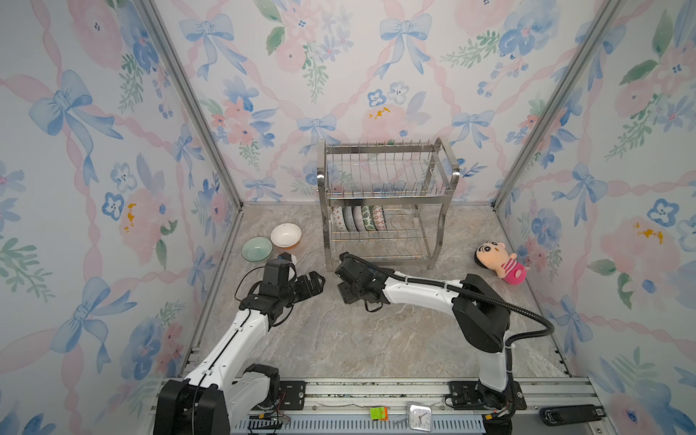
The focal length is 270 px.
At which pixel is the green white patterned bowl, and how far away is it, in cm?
(338, 213), 102.2 cm
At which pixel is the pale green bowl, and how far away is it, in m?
(255, 249), 1.040 m
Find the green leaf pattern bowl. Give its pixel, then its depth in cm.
(367, 219), 102.0 cm
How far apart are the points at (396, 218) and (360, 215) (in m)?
0.230
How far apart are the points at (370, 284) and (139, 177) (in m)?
0.633
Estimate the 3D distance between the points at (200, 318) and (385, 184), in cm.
88.3
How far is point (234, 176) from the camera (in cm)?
115.6
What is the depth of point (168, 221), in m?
0.792
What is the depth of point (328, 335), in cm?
86.5
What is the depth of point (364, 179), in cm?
112.3
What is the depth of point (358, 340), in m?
0.854
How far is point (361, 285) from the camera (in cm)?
69.5
